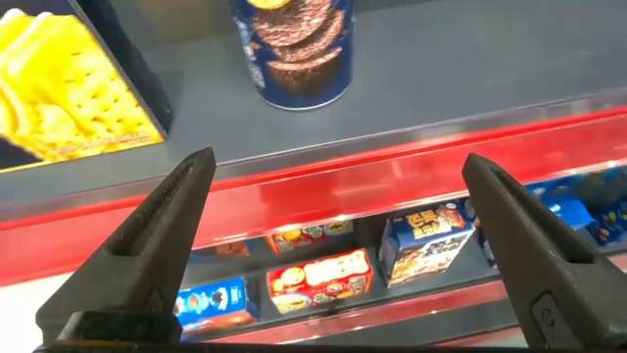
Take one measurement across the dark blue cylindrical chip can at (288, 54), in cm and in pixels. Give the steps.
Physical span ≈ 5.9 cm
Edge pixels: (246, 54), (352, 54)
Span in pixels = 352 − 246 = 106 px
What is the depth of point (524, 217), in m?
0.089
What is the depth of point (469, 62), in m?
0.212
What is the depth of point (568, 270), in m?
0.074
